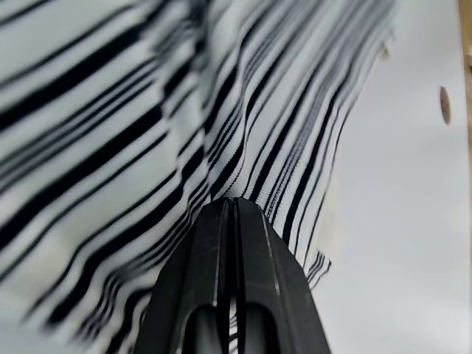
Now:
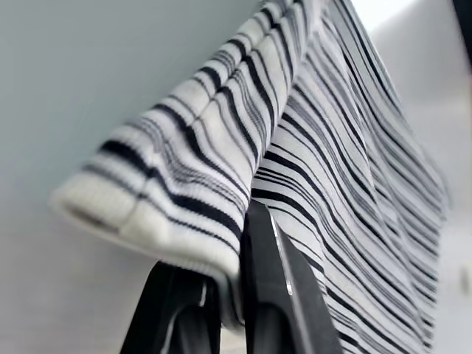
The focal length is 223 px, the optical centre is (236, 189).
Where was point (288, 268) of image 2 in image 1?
moved
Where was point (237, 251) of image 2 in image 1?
moved
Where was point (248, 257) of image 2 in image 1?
on the gripper
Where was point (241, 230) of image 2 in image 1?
moved
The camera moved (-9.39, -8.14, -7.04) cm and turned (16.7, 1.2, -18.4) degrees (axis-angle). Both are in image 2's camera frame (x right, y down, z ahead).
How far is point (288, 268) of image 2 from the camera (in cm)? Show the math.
Match in image 1: it moved, so can't triangulate
Depth ~ 5.8 cm
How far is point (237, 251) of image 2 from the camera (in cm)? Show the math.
Match in image 1: it moved, so can't triangulate
Depth ~ 6.1 cm
